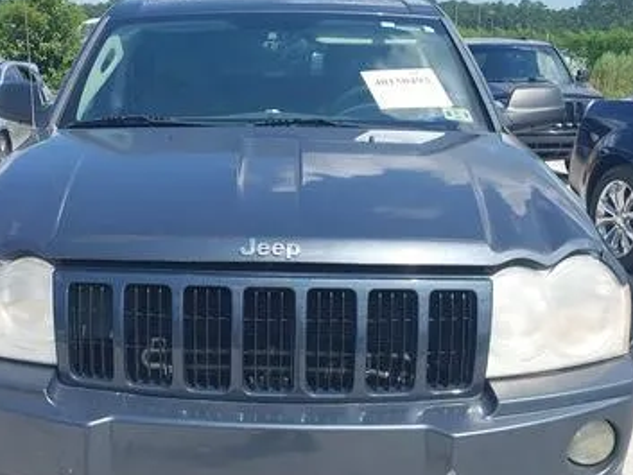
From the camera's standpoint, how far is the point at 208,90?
4.06 metres

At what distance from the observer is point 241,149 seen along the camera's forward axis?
11.0 feet

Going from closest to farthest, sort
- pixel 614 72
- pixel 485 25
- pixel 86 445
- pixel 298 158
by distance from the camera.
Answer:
1. pixel 86 445
2. pixel 298 158
3. pixel 614 72
4. pixel 485 25

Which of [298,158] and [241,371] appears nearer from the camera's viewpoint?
[241,371]

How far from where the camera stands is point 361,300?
2.62 meters

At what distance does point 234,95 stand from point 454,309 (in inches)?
66.4

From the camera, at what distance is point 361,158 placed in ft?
10.9

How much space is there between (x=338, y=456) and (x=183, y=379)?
44 centimetres

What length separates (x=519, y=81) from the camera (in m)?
13.7

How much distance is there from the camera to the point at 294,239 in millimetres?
2657

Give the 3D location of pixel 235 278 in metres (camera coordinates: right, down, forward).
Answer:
(-0.21, 0.11, 2.61)

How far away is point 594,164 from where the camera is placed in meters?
7.79

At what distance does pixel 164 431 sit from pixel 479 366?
32.7 inches

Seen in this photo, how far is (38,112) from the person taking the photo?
172 inches

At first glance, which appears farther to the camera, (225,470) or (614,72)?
(614,72)

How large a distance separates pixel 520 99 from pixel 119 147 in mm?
2020

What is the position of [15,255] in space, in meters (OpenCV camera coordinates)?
(-0.82, 0.05, 2.70)

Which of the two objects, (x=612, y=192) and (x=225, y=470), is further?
(x=612, y=192)

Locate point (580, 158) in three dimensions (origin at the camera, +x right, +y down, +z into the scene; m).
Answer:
(2.04, -0.61, 8.10)

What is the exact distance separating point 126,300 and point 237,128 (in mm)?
1254

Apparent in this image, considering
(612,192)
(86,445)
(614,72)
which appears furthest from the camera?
(614,72)

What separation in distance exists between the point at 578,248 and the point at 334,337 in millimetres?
752

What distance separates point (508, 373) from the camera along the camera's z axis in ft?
8.88
